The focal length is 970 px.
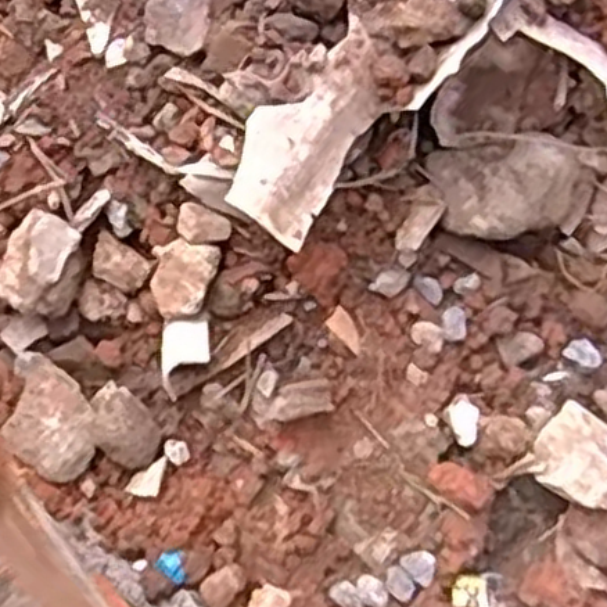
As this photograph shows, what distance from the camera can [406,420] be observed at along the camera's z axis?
3.372ft

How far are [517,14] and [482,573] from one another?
1.863 feet

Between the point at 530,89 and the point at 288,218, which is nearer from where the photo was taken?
the point at 288,218

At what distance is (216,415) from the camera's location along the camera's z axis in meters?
1.019

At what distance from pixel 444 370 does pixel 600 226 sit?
0.239 meters

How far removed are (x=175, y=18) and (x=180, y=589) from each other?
566mm

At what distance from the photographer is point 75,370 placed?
1.048m

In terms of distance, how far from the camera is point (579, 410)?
104.1 cm

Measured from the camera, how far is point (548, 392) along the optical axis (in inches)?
41.84

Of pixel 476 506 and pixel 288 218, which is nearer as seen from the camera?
pixel 288 218

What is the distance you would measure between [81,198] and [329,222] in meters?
0.264

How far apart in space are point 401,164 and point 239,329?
23.4cm

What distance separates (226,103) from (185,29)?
0.086 meters

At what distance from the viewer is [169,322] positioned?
0.993 metres

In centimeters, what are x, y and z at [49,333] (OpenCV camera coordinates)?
(-27.6, 3.2, 104.3)

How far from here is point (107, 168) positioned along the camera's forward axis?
0.979m

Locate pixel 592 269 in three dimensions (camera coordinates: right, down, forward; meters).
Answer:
(0.312, -0.040, 1.085)

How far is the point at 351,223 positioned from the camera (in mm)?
1001

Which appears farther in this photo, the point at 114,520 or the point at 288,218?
the point at 114,520

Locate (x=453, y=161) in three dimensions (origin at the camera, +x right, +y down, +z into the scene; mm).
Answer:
(154, -147, 1003)

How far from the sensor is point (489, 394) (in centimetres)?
105.2
